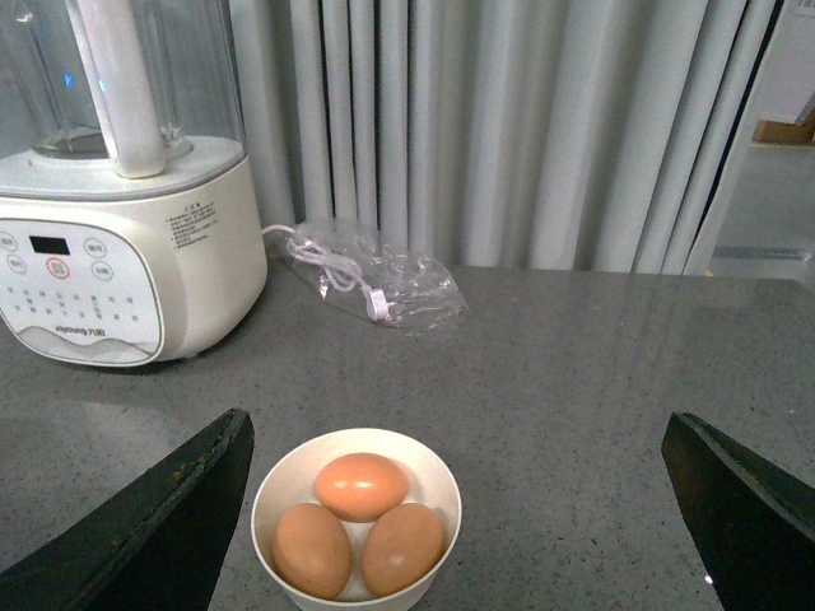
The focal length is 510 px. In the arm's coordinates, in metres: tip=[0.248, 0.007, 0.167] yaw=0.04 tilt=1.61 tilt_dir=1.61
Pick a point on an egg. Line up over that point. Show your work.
Egg: pixel (363, 484)
Where the gripper would land: below the picture
Error right in the picture ≈ -0.037 m
Error up in the picture ≈ 0.144 m
Picture right, in the arm's axes = (cos(yaw), sin(yaw)) = (cos(0.04), sin(0.04)) = (0.999, 0.040)
Picture up, in the arm's axes = (-sin(yaw), cos(yaw)) = (-0.040, 0.999)
Move = error right × picture right + error up × picture up = -0.037 × (0.999, 0.040) + 0.144 × (-0.040, 0.999) = (-0.043, 0.142) m
Target = tip + move = (0.248, 0.007) + (-0.043, 0.142) = (0.205, 0.149) m
Distance to move = √((-0.043)² + 0.142²) = 0.148 m
Lined up before moving (within 0.02 m)? 0.148 ≥ 0.02, so no
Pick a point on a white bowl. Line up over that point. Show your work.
White bowl: pixel (261, 511)
Where the gripper would land: below the picture
Error right in the picture ≈ -0.094 m
Error up in the picture ≈ 0.123 m
Picture right, in the arm's axes = (cos(yaw), sin(yaw)) = (cos(0.04), sin(0.04)) = (0.999, 0.040)
Picture up, in the arm's axes = (-sin(yaw), cos(yaw)) = (-0.040, 0.999)
Move = error right × picture right + error up × picture up = -0.094 × (0.999, 0.040) + 0.123 × (-0.040, 0.999) = (-0.099, 0.119) m
Target = tip + move = (0.248, 0.007) + (-0.099, 0.119) = (0.149, 0.126) m
Distance to move = √((-0.099)² + 0.119²) = 0.155 m
Lined up before moving (within 0.02 m)? 0.155 ≥ 0.02, so no
